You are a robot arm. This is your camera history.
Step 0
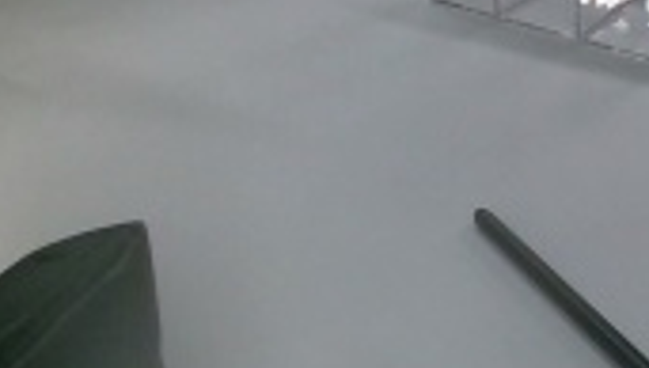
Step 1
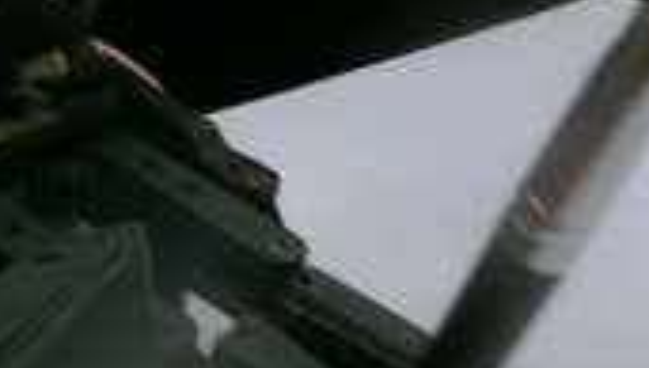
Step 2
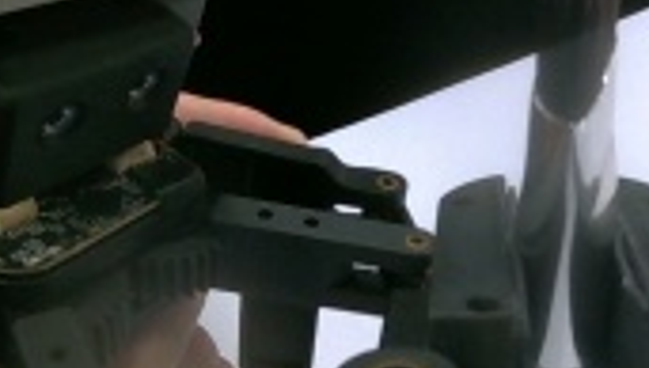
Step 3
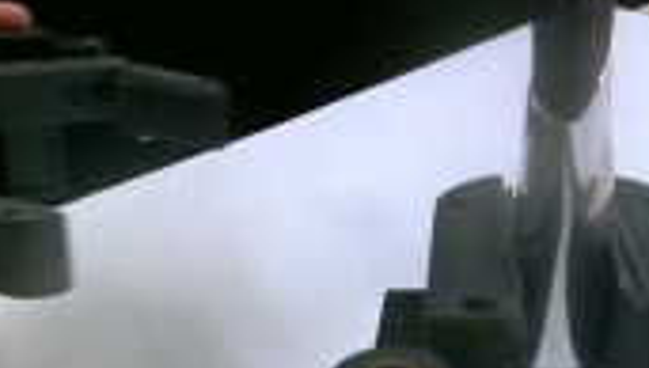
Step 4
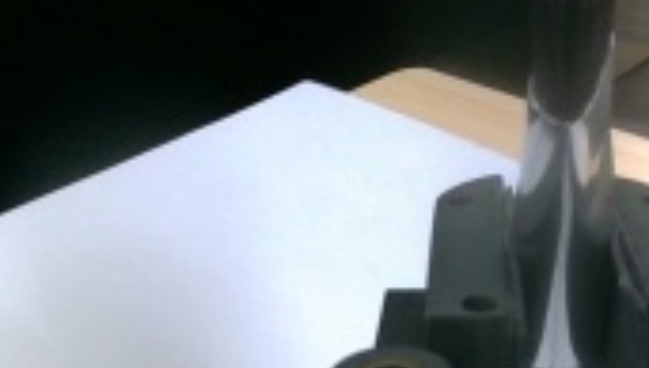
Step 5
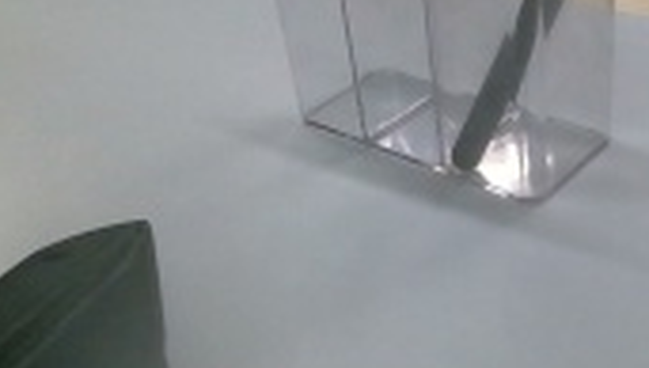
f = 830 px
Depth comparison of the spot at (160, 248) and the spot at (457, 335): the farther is the spot at (160, 248).
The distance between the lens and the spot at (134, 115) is 401 millimetres.
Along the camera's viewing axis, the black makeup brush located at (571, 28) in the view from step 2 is 74 millimetres out.
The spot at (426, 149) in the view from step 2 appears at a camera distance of 449 millimetres.
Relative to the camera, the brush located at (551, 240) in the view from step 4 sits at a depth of 84 millimetres.
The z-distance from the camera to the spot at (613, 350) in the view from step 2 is 85 millimetres.
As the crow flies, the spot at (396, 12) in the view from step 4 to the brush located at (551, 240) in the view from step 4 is 1095 millimetres.
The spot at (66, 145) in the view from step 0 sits 325 millimetres from the camera.
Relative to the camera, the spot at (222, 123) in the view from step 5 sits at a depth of 383 millimetres.
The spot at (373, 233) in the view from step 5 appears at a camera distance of 294 millimetres.
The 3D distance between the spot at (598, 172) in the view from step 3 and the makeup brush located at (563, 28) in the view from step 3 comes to 16 millimetres.
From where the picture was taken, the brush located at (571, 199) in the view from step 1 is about 103 millimetres away.
